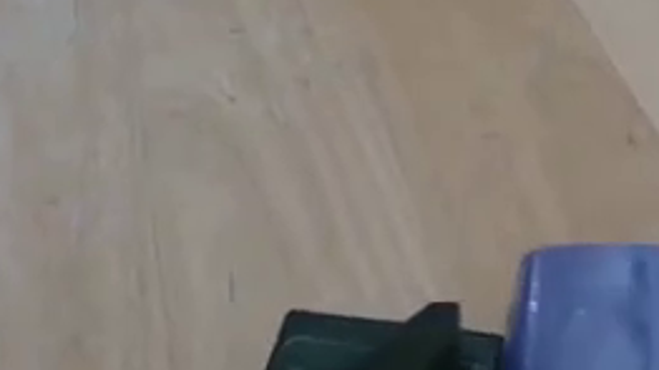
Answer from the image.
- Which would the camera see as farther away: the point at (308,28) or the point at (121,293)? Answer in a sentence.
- Of the point at (308,28) and the point at (121,293), the one farther from the camera is the point at (308,28).
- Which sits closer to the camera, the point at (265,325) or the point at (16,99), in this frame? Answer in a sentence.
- Of the two, the point at (265,325) and the point at (16,99), the one nearest the camera is the point at (265,325).
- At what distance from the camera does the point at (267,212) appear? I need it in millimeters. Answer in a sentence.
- The point at (267,212) appears at a camera distance of 149 millimeters.
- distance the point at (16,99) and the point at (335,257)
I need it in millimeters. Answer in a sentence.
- The segment joining the point at (16,99) and the point at (335,257) has a length of 84 millimeters.
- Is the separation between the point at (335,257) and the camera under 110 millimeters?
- No
